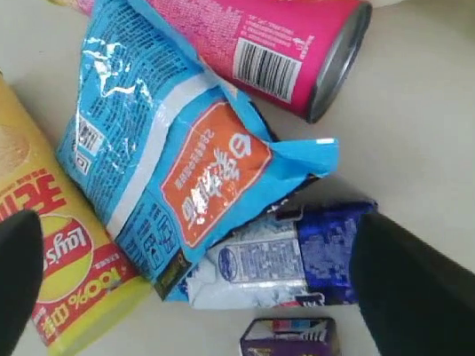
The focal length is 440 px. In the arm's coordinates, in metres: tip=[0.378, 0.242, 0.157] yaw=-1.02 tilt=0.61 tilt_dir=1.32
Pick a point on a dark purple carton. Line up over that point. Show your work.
Dark purple carton: at (312, 336)
Where the gripper would land: (296, 203)
Gap right in the image: about 0.005 m
Gap up in the image: about -0.071 m
Image right, in the arm's axes = (cos(yaw), sin(yaw)) = (cos(-1.02), sin(-1.02)) = (0.523, -0.852)
Image up, in the arm's axes = (-sin(yaw), cos(yaw)) = (0.852, 0.523)
Move = gap right * image right + gap up * image up = 0.005 * (0.523, -0.852) + (-0.071) * (0.852, 0.523) = (-0.058, -0.041) m
Target = tip + move = (0.378, 0.242) + (-0.058, -0.041) = (0.320, 0.201) m
Length of the move = sqrt((-0.058)^2 + (-0.041)^2) = 0.071 m
Already lined up (within 0.02 m)? 0.071 >= 0.02, so no
